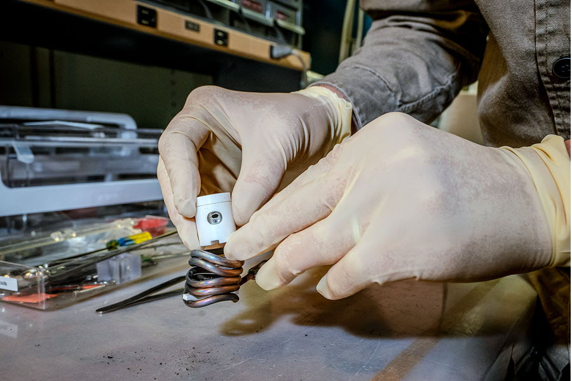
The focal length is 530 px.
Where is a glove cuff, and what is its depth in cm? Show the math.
Position in the image: (551, 190)
Opposite edges: (543, 139), (568, 266)
Apparent size = √((568 - 543)² + (266 - 139)²) = 129 px
Real size ≈ 7.6 cm
Depth = focal length · real size / apparent size = 530 · 7.6 / 129 = 31.2 cm
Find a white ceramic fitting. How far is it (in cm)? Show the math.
Position in the image: (214, 218)
Opposite edges: (212, 244), (216, 193)
Apparent size = √((216 - 212)² + (244 - 193)²) = 51 px
Real size ≈ 3.3 cm
Depth = focal length · real size / apparent size = 530 · 3.3 / 51 = 34.3 cm
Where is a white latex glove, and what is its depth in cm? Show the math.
Position in the image: (243, 147)
Opposite edges: (161, 183), (349, 103)
Apparent size = √((349 - 161)² + (183 - 103)²) = 204 px
Real size ≈ 15.8 cm
Depth = focal length · real size / apparent size = 530 · 15.8 / 204 = 41.0 cm
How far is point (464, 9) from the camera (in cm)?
52.2
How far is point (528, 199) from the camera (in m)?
0.30
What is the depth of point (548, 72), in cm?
39.9
